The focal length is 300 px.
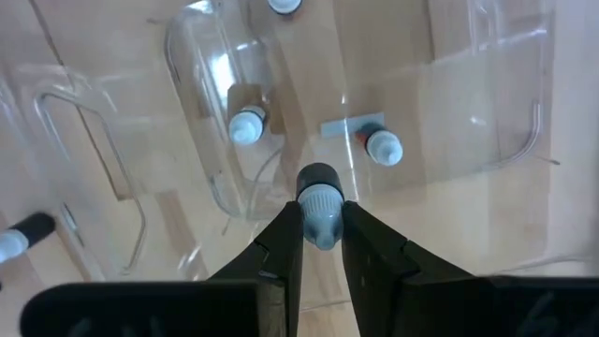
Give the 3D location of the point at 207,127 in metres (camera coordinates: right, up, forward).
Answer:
(-0.060, 0.026, 0.203)

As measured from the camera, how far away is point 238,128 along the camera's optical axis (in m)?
0.156

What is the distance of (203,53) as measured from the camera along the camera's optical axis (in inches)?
7.41

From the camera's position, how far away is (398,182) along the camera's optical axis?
0.216 meters

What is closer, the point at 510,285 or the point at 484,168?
the point at 510,285

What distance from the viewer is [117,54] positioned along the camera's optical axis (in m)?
0.189

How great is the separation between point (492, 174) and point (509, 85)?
6.1 centimetres

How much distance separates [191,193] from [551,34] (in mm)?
255

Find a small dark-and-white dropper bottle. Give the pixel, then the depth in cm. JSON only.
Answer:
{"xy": [320, 208], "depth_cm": 10.5}

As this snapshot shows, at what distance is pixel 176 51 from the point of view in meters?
0.188

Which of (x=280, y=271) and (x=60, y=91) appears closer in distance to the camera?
(x=280, y=271)

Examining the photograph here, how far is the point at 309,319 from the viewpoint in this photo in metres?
0.256

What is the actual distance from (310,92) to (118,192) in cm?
15.5

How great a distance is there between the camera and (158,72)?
0.629ft

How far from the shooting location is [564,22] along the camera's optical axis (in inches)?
7.17

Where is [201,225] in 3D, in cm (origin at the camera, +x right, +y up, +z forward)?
(-7.2, -4.3, 22.7)

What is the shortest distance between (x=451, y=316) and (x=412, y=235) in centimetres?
20.0

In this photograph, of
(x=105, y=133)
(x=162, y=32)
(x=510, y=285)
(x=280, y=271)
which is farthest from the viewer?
(x=105, y=133)
